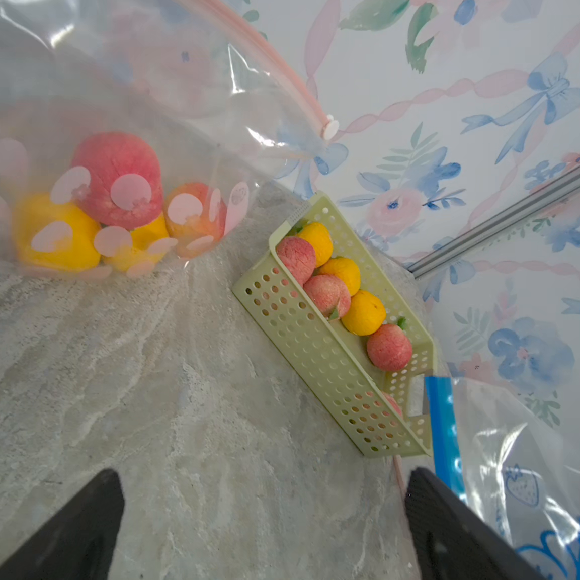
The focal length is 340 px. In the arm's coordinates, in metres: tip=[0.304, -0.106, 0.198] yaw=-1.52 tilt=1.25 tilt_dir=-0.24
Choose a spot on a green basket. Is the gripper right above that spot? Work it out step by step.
Green basket: pixel (319, 359)
Where the gripper would land: (71, 533)
Error right in the image: about 0.198 m
Error up in the image: about 0.158 m
Image right, in the arm's axes = (cos(yaw), sin(yaw)) = (cos(-1.52), sin(-1.52)) = (0.051, -0.999)
Image up, in the arm's axes = (-sin(yaw), cos(yaw)) = (0.999, 0.051)
Move = error right * image right + error up * image up = 0.198 * (0.051, -0.999) + 0.158 * (0.999, 0.051) = (0.168, -0.190) m
Target = tip + move = (0.304, -0.106) + (0.168, -0.190) = (0.472, -0.296) m
Distance to move = sqrt(0.168^2 + (-0.190)^2) = 0.254 m
Lined up (within 0.02 m)? 0.254 >= 0.02, so no
